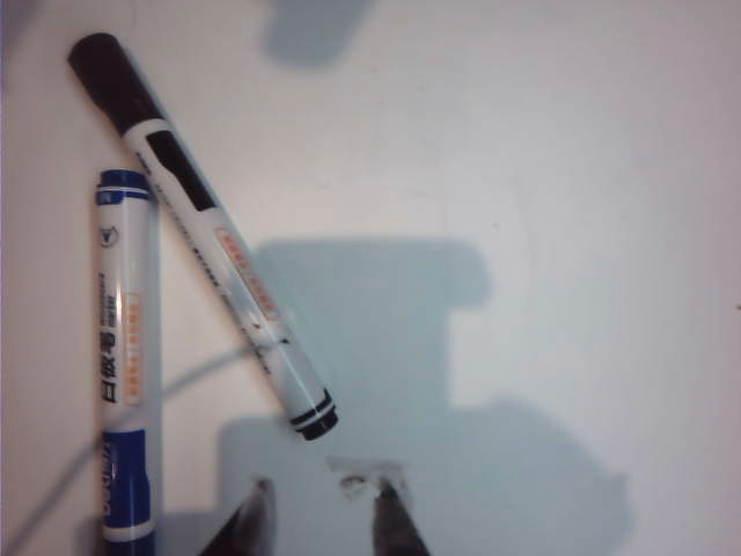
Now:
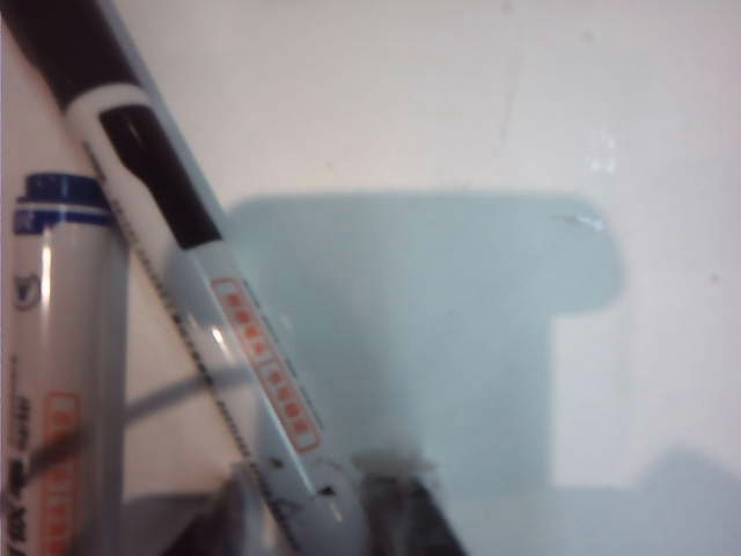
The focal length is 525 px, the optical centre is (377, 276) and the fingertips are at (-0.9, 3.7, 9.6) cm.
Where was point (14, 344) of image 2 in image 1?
[102, 267]
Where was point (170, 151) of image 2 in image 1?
[185, 156]
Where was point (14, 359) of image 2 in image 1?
[102, 275]
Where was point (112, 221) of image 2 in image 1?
[152, 197]
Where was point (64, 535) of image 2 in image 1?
[136, 373]
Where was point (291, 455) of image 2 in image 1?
[263, 321]
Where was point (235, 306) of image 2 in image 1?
[228, 242]
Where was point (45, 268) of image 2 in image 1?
[119, 223]
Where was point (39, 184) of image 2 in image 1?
[110, 176]
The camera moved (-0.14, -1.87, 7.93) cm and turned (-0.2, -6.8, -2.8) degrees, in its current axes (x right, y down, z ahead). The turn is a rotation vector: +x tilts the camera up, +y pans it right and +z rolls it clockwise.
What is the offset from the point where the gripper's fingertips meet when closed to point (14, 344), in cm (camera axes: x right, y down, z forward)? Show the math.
Match in image 1: (102, 267)
Lens distortion: small
With the camera's turn undone = (102, 267) rotated by (0.2, 6.8, 2.8) degrees = (178, 254)
Parallax in x = 178 − 14 = 164 px
Pixels from centre = 178 − 377 = -199 px
Depth = (focal length × move right − pixels from centre × move ahead) ÷ parallax = (525 × (-0.14) − (-199) × 7.93) ÷ 164 = (-73.5 − (-1578.07)) ÷ 164 = 1504.57 ÷ 164 = 9.2 cm
Right of the camera = (x − centre x) × depth ÷ focal length = (14 − 377) × 9.2 ÷ 525 = -6.4 cm
Down from the camera = (y − centre y) × depth ÷ focal length = (344 − 276) × 9.2 ÷ 525 = 1.2 cm
From the fingertips = (right, down, depth) − fingertips = (-6.4, 1.2, 9.2) − (-0.9, 3.7, 9.6) = (-5.5, -2.5, -0.4) cm
Would the fingertips close on that exact spot? no
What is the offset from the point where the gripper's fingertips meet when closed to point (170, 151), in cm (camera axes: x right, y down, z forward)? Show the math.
Match in image 1: (185, 156)
Lens distortion: small
With the camera's turn undone = (185, 156) rotated by (0.2, 6.8, 2.8) degrees = (259, 151)
Parallax in x = 259 − 170 = 89 px
Pixels from centre = 259 − 377 = -118 px
Depth = (focal length × move right − pixels from centre × move ahead) ÷ parallax = (525 × (-0.14) − (-118) × 7.93) ÷ 89 = (-73.5 − (-935.74)) ÷ 89 = 862.24 ÷ 89 = 9.7 cm
Right of the camera = (x − centre x) × depth ÷ focal length = (170 − 377) × 9.7 ÷ 525 = -3.8 cm
Down from the camera = (y − centre y) × depth ÷ focal length = (151 − 276) × 9.7 ÷ 525 = -2.3 cm
From the fingertips = (right, down, depth) − fingertips = (-3.8, -2.3, 9.7) − (-0.9, 3.7, 9.6) = (-2.9, -6.0, 0.1) cm
Would the fingertips close on that exact spot? no
